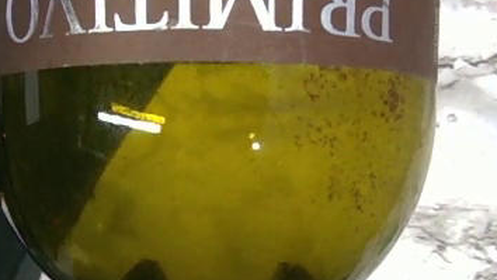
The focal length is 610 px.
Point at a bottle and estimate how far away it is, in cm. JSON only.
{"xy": [205, 7], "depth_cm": 8.1}
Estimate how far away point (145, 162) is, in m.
0.086
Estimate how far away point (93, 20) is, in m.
0.084
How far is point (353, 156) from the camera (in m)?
0.092
